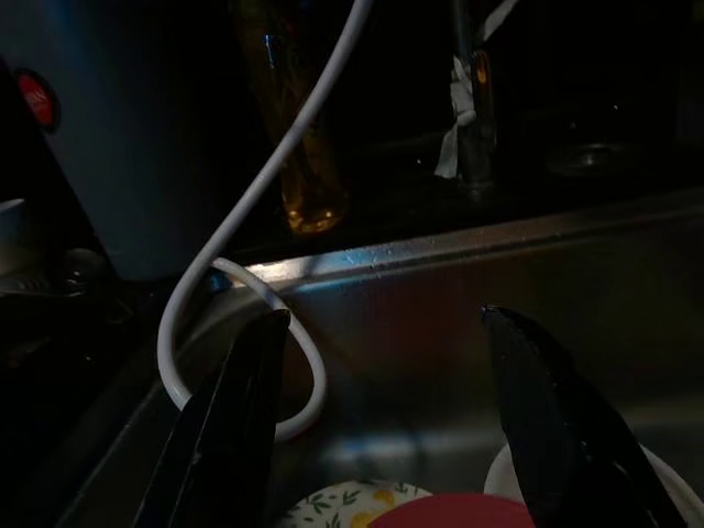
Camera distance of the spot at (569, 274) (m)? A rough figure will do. The camera is 0.36 metres from the spot at (569, 274).
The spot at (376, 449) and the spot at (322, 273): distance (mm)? I get 173 millimetres.
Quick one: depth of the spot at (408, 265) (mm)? Roughly 381 millimetres.
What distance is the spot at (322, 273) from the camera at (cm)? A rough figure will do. Its depth is about 39 centimetres.
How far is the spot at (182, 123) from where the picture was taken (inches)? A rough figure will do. The depth is 14 inches.
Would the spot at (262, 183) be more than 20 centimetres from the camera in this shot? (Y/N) Y
